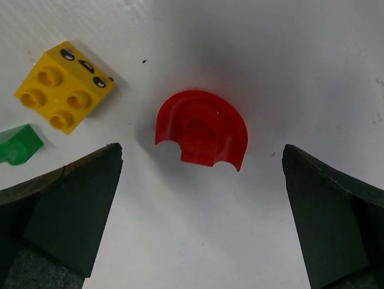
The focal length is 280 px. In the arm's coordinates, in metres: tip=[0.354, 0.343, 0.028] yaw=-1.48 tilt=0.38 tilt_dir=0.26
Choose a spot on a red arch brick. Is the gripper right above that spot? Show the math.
Red arch brick: pixel (202, 127)
Where the gripper would land: (200, 150)
Error right in the picture ≈ 0.001 m
Error up in the picture ≈ 0.015 m
Picture right, in the arm's axes = (cos(yaw), sin(yaw)) = (cos(-1.48), sin(-1.48)) = (0.091, -0.996)
Picture up, in the arm's axes = (-sin(yaw), cos(yaw)) = (0.996, 0.091)
Move = error right * picture right + error up * picture up = 0.001 * (0.091, -0.996) + 0.015 * (0.996, 0.091) = (0.015, 0.000) m
Target = tip + move = (0.354, 0.343) + (0.015, 0.000) = (0.369, 0.343) m
Distance to move = sqrt(0.015^2 + 0.000^2) = 0.015 m
Lined up (within 0.02 m)? 0.015 < 0.02, so yes
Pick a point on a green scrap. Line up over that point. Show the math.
Green scrap: pixel (12, 145)
Where the gripper would land: (200, 150)
Error right in the picture ≈ -0.107 m
Error up in the picture ≈ -0.002 m
Picture right, in the arm's axes = (cos(yaw), sin(yaw)) = (cos(-1.48), sin(-1.48)) = (0.091, -0.996)
Picture up, in the arm's axes = (-sin(yaw), cos(yaw)) = (0.996, 0.091)
Move = error right * picture right + error up * picture up = -0.107 * (0.091, -0.996) + (-0.002) * (0.996, 0.091) = (-0.012, 0.106) m
Target = tip + move = (0.354, 0.343) + (-0.012, 0.106) = (0.342, 0.449) m
Distance to move = sqrt((-0.012)^2 + 0.106^2) = 0.107 m
Already lined up (within 0.02 m)? 0.107 >= 0.02, so no
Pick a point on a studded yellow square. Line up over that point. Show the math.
Studded yellow square: pixel (64, 87)
Where the gripper would land: (200, 150)
Error right in the picture ≈ -0.062 m
Error up in the picture ≈ 0.037 m
Picture right, in the arm's axes = (cos(yaw), sin(yaw)) = (cos(-1.48), sin(-1.48)) = (0.091, -0.996)
Picture up, in the arm's axes = (-sin(yaw), cos(yaw)) = (0.996, 0.091)
Move = error right * picture right + error up * picture up = -0.062 * (0.091, -0.996) + 0.037 * (0.996, 0.091) = (0.031, 0.065) m
Target = tip + move = (0.354, 0.343) + (0.031, 0.065) = (0.385, 0.408) m
Distance to move = sqrt(0.031^2 + 0.065^2) = 0.072 m
Already lined up (within 0.02 m)? 0.072 >= 0.02, so no
